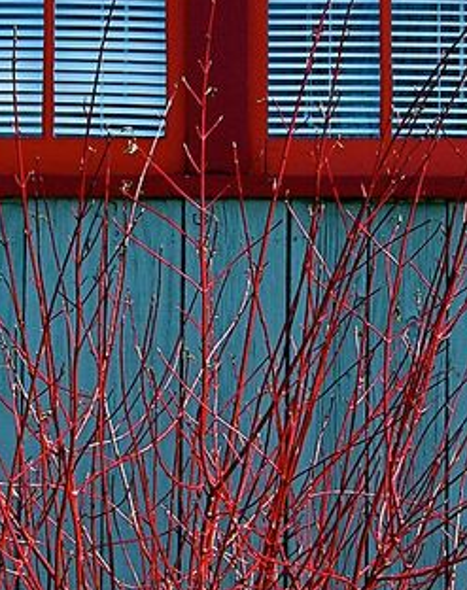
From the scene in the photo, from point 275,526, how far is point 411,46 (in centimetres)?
241

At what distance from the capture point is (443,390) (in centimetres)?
509

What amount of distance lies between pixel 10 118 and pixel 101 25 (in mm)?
365

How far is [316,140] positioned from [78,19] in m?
0.83

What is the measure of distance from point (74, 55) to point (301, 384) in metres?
2.30

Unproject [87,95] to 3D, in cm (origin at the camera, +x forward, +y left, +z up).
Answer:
(539, 40, 55)

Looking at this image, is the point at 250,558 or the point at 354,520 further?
the point at 354,520

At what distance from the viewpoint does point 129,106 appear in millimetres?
5309

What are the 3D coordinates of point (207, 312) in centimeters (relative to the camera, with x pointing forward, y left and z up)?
(346, 5, -3)

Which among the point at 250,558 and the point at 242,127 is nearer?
the point at 250,558

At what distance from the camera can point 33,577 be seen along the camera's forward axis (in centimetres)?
324

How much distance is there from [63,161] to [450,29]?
3.66 feet

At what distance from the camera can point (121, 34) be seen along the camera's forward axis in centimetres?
534

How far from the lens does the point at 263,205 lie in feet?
16.9

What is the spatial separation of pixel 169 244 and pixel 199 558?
1983 millimetres

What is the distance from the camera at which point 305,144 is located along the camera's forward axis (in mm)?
5229

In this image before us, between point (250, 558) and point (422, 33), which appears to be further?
point (422, 33)

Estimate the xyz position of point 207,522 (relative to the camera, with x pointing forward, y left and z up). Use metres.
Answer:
(3.27, 0.04, -0.38)

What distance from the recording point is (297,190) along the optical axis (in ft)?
16.8

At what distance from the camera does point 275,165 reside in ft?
17.0

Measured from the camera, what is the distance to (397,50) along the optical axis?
5.35m
